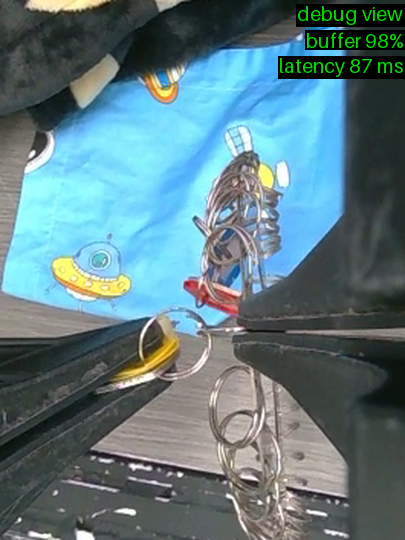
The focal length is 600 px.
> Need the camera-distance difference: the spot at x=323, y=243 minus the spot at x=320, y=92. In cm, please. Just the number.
-26.5
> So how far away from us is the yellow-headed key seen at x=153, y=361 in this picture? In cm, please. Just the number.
15.0
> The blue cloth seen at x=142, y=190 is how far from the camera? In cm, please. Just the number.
40.1
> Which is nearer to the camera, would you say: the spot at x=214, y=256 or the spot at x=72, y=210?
spot at x=214, y=256
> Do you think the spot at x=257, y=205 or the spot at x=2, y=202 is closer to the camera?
spot at x=257, y=205
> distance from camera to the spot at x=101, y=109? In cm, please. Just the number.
41.5
